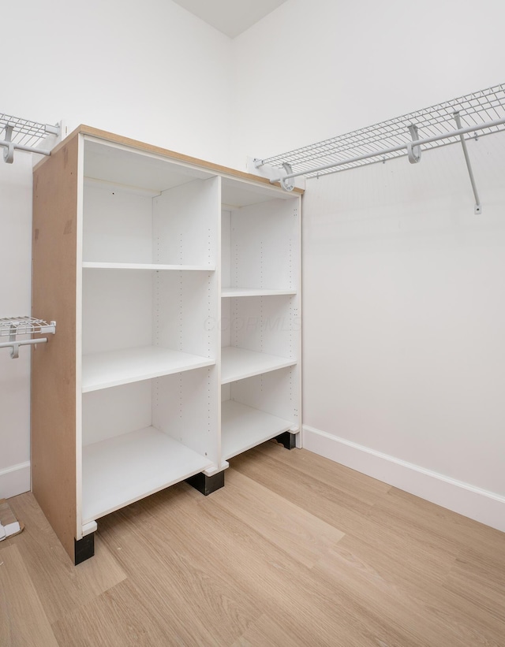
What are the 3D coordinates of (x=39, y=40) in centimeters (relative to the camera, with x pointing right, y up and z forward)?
(-90, 119, 152)

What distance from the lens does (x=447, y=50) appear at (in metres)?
1.43

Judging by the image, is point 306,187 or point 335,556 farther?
point 306,187

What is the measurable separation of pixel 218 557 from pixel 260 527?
0.21 meters

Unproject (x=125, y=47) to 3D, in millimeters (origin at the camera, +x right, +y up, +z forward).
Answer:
(-632, 1369, 1791)

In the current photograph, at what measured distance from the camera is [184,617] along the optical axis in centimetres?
103

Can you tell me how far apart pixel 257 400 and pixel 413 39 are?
6.39ft

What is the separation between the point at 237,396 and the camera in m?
2.43

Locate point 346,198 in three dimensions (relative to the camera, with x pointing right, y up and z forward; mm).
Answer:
(468, 623, 1793)

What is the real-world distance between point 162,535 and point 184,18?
103 inches

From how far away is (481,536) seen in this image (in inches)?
53.1

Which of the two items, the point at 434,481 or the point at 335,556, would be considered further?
the point at 434,481

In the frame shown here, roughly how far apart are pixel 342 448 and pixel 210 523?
794 mm

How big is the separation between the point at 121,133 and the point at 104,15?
527 mm

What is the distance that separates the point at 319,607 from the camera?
1.06 m

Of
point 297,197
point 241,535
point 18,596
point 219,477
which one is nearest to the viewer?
point 18,596

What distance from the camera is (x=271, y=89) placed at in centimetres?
213

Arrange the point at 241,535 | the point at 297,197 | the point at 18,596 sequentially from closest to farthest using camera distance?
the point at 18,596, the point at 241,535, the point at 297,197

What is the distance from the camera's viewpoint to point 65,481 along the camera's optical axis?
1264mm

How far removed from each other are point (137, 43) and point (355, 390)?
2080mm

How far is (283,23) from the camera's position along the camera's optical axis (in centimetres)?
204

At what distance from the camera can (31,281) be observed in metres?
1.55
